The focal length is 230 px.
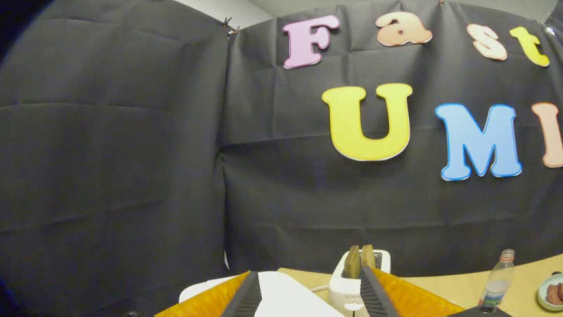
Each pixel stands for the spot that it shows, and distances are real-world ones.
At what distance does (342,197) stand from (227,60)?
3.679 feet

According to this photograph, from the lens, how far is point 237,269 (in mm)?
1030

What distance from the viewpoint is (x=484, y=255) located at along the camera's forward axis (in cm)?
51.2

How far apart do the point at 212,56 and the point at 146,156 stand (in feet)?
2.488

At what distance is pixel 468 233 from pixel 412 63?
77.9cm

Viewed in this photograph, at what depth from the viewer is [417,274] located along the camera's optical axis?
0.646 m

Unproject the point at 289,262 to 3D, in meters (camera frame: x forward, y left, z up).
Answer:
(0.904, -0.026, -0.519)

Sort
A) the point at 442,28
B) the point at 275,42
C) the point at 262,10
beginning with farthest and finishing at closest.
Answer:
the point at 262,10
the point at 275,42
the point at 442,28

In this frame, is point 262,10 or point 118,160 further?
point 262,10

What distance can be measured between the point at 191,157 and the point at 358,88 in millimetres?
806

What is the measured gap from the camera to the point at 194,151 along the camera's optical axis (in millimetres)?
1016

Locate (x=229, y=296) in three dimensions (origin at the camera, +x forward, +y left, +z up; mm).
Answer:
(105, 32, -89)

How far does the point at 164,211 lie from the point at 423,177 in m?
1.028

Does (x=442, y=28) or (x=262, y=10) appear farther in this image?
(x=262, y=10)

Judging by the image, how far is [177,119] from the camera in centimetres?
95.1

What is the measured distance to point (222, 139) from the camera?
1.159m

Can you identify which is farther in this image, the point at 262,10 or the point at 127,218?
the point at 262,10

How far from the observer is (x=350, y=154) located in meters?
0.819

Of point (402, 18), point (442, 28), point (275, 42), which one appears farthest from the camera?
point (275, 42)

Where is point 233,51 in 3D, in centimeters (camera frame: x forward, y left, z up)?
(126.0, 31.6, 76.7)

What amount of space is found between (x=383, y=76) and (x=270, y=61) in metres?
0.587

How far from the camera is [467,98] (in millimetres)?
604

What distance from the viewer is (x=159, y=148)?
86.4 cm
